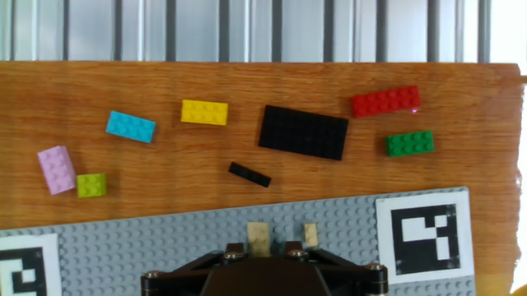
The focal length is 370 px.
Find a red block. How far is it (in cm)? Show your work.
Position in the image: (389, 101)
Endpoints: (353, 107), (418, 95)
Size in the image = √((418 - 353)² + (107 - 95)²) = 66 px
Actual size ≈ 4.9 cm
Depth = focal length × actual size / size in the image = 370 × 4.9 / 66 = 27.5 cm
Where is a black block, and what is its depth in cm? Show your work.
Position in the image: (299, 131)
Endpoints: (261, 125), (344, 140)
Size in the image = √((344 - 261)² + (140 - 125)²) = 84 px
Actual size ≈ 6.3 cm
Depth = focal length × actual size / size in the image = 370 × 6.3 / 84 = 27.8 cm
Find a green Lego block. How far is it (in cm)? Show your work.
Position in the image: (414, 143)
Endpoints: (386, 147), (432, 140)
Size in the image = √((432 - 386)² + (147 - 140)²) = 47 px
Actual size ≈ 3.4 cm
Depth = focal length × actual size / size in the image = 370 × 3.4 / 47 = 26.8 cm
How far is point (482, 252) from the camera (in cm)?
28.8
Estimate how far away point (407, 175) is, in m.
0.286
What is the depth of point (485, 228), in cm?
28.8
